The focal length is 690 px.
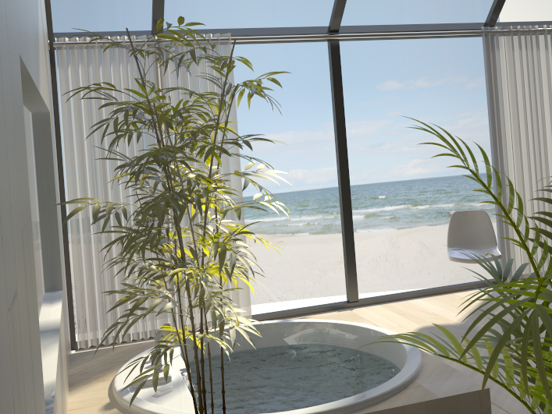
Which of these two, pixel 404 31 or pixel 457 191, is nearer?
pixel 404 31

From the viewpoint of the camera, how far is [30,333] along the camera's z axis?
1.41 m

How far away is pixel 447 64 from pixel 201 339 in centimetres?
1433

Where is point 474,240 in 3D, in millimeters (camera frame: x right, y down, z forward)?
(1500, 251, 5253)

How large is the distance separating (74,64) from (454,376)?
3.06 meters

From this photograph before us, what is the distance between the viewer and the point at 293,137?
15657 millimetres

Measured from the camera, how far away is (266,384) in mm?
3787

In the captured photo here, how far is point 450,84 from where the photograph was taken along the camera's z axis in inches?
616

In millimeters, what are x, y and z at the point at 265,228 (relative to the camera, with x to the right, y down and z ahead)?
(-244, 465, 15733)

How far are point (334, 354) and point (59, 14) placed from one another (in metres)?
11.9

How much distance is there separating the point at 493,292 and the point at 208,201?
377 centimetres

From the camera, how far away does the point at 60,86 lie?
4568mm

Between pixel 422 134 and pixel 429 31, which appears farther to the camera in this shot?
pixel 422 134

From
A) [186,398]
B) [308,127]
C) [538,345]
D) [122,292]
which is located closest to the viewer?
[538,345]

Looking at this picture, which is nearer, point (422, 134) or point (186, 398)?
point (186, 398)

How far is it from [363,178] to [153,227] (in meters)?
13.7

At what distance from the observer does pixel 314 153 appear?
51.6 feet

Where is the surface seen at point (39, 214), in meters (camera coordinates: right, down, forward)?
(-0.99, 0.03, 2.92)

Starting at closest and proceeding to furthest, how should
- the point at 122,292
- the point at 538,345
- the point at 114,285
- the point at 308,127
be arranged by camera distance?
the point at 538,345
the point at 122,292
the point at 114,285
the point at 308,127

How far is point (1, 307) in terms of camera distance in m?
0.94

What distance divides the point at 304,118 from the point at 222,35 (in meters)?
10.9

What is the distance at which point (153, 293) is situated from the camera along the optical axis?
2.28 meters

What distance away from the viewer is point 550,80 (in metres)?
5.58
